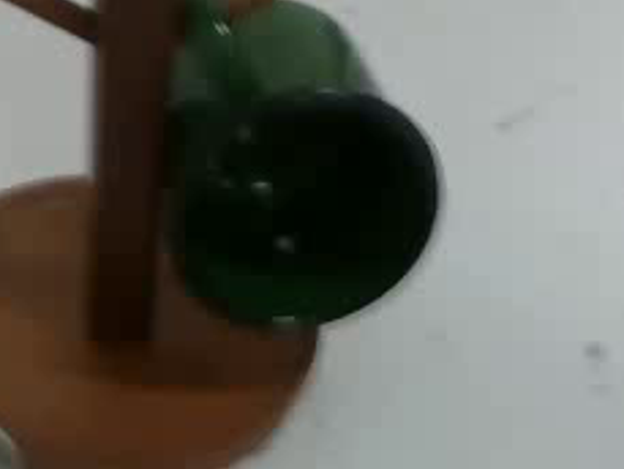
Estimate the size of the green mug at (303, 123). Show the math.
Physical size ≈ 10.0 cm
Edge pixels: (303, 6), (303, 323)
Size in pixels = 323 - 6 = 317 px
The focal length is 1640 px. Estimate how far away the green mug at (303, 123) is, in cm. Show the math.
Distance from the camera = focal length · physical size / size in pixels = 1640 · 10.0 / 317 = 51.7 cm
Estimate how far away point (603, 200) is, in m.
0.714
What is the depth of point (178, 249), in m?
0.517
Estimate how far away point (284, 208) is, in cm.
53.9
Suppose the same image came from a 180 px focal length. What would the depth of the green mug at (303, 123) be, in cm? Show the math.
Distance from the camera = focal length · physical size / size in pixels = 180 · 10.0 / 317 = 5.7 cm
